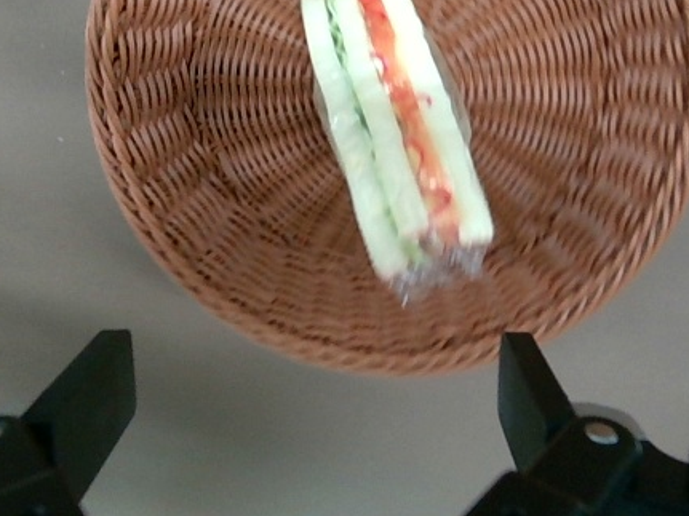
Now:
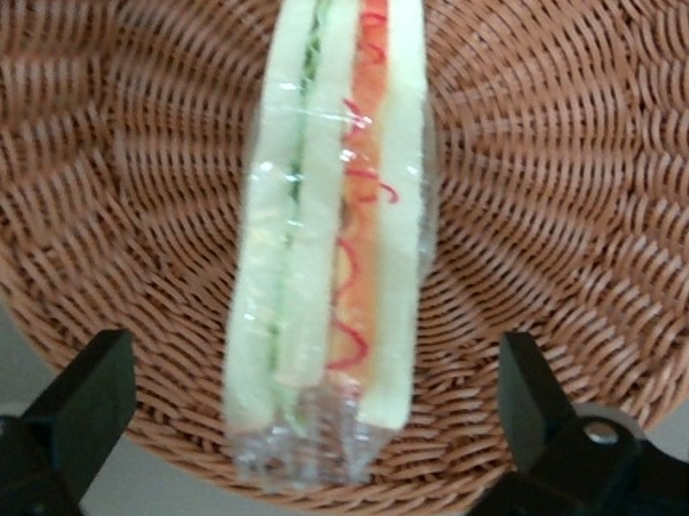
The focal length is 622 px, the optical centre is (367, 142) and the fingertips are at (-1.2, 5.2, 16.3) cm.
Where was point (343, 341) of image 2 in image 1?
[433, 198]
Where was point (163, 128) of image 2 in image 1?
[252, 138]
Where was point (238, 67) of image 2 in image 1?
[288, 71]
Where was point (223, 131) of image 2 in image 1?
[295, 122]
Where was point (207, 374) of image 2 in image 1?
[354, 303]
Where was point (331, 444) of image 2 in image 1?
[452, 264]
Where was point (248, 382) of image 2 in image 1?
[385, 248]
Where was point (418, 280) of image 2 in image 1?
[465, 145]
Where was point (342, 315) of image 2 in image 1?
[426, 184]
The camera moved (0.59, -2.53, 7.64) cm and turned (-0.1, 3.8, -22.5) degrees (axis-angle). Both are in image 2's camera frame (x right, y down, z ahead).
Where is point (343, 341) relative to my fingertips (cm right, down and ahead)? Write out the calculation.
Same point in image 1: (433, 198)
Lens distortion: small
Corrected for the turn = (433, 198) rotated by (0.1, -3.8, 22.5) degrees = (366, 210)
Shift in y = 210 - 341 = -131 px
Pixels from centre = 210 - 142 = 68 px
Depth = (focal length × move down - pixels from centre × move ahead) / shift = (622 × (-2.53) - 68 × 7.64) / (-131) = (-1573.66 - 519.52) / (-131) = -2093.18 / (-131) = 16.0 cm
Right of the camera = (x - centre x) × depth / focal length = (343 - 367) × 16.0 / 622 = -0.6 cm
Down from the camera = (y - centre y) × depth / focal length = (341 - 142) × 16.0 / 622 = 5.1 cm
Offset = (right, down, depth) - fingertips = (-0.6, 5.1, 16.0) - (-1.2, 5.2, 16.3) = (0.6, -0.1, -0.3) cm
Between the fingers? yes
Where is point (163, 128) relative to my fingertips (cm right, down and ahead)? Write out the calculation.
Same point in image 1: (252, 138)
Lens distortion: small
Corrected for the turn = (252, 138) rotated by (0.1, -3.8, 22.5) degrees = (221, 84)
Shift in x = 221 - 163 = 58 px
Pixels from centre = 221 - 367 = -146 px
Depth = (focal length × move right - pixels from centre × move ahead) / shift = (622 × 0.59 - (-146) × 7.64) / 58 = (366.98 - (-1115.44)) / 58 = 1482.42 / 58 = 25.6 cm
Right of the camera = (x - centre x) × depth / focal length = (163 - 367) × 25.6 / 622 = -8.4 cm
Down from the camera = (y - centre y) × depth / focal length = (128 - 142) × 25.6 / 622 = -0.6 cm
Offset = (right, down, depth) - fingertips = (-8.4, -0.6, 25.6) - (-1.2, 5.2, 16.3) = (-7.2, -5.8, 9.3) cm
Between the fingers? no
